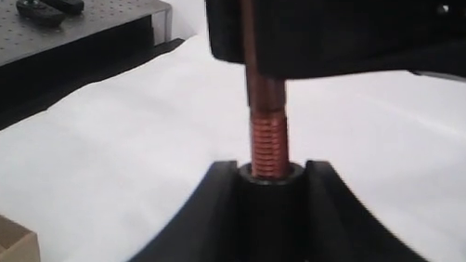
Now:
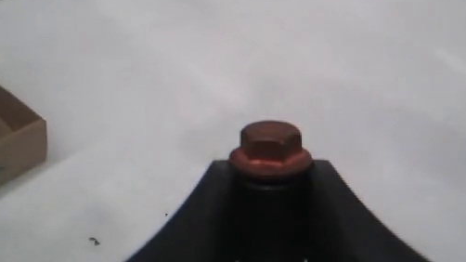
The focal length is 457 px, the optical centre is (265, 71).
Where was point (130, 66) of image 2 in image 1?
[107, 173]
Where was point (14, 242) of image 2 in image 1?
out of view
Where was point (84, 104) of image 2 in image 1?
[69, 215]
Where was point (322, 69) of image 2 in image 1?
hidden
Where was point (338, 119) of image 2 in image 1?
hidden
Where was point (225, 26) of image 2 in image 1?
[188, 121]
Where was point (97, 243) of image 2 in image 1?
out of view
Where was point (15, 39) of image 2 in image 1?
[1, 171]
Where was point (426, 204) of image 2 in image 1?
hidden
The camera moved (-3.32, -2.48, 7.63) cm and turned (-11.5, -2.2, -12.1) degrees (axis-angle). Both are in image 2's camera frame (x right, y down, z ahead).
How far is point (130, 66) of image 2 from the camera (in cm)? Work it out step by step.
Match in image 1: (107, 173)
Lens distortion: small
Without the rotation = (107, 173) rotated by (11.5, 2.2, 12.1) degrees = (121, 47)
Disparity in y = 47 − 66 = -19 px
Pixels from centre = 47 − 71 = -24 px
Depth = (focal length × move down − pixels from centre × move ahead) / disparity = (457 × (-2.48) − (-24) × 7.63) / (-19) = (-1133.36 − (-183.12)) / (-19) = -950.24 / (-19) = 50.0 cm
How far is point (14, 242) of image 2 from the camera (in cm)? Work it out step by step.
Match in image 1: out of view, so can't triangulate
Depth ≈ 32.6 cm
